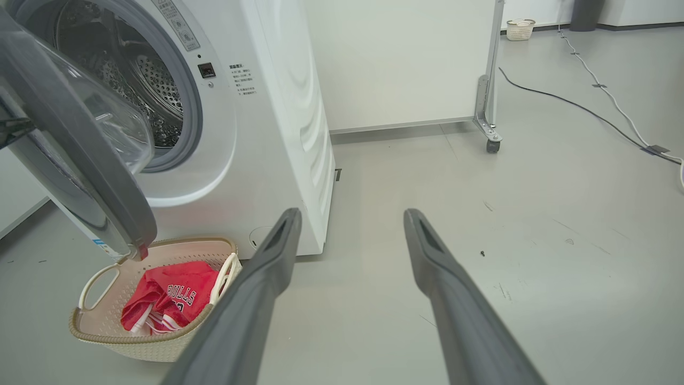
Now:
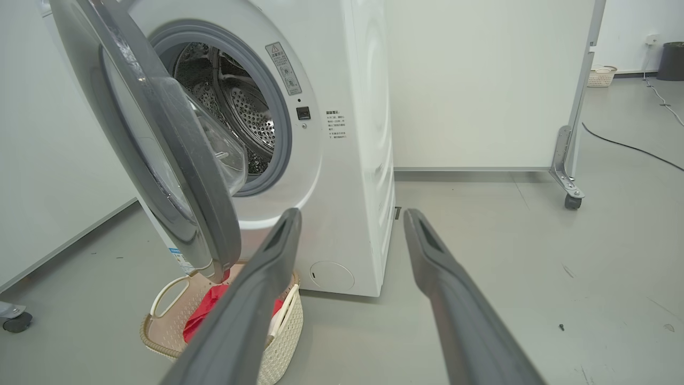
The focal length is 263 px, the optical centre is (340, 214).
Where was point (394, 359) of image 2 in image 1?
[339, 307]
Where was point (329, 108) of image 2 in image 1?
[232, 61]
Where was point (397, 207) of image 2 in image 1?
[338, 170]
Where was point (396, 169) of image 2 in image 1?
[332, 132]
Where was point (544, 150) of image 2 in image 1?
[467, 101]
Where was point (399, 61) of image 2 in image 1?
[320, 17]
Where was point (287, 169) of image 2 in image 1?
[202, 136]
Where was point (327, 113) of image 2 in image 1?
[231, 68]
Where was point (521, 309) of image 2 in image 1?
[449, 245]
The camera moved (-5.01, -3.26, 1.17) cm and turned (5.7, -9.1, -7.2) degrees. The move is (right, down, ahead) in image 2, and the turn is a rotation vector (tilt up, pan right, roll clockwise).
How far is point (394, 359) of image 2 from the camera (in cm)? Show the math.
Same point in image 1: (339, 307)
Lens distortion: small
Without the rotation = (339, 307) rotated by (-5.7, 9.1, 7.2) degrees = (368, 340)
Disparity in x = 368 - 394 = -26 px
Pixels from centre = 368 - 340 = 28 px
Depth = (focal length × move right - pixels from centre × move ahead) / disparity = (263 × (-5.01) - 28 × 1.17) / (-26) = (-1317.63 - 32.76) / (-26) = -1350.39 / (-26) = 51.9 cm
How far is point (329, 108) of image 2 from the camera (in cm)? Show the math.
Same point in image 1: (232, 61)
Lens distortion: small
Without the rotation = (232, 61) rotated by (-5.7, 9.1, 7.2) degrees = (298, 91)
Disparity in x = 298 - 329 = -31 px
Pixels from centre = 298 - 340 = -42 px
Depth = (focal length × move right - pixels from centre × move ahead) / disparity = (263 × (-5.01) - (-42) × 1.17) / (-31) = (-1317.63 - (-49.14)) / (-31) = -1268.49 / (-31) = 40.9 cm
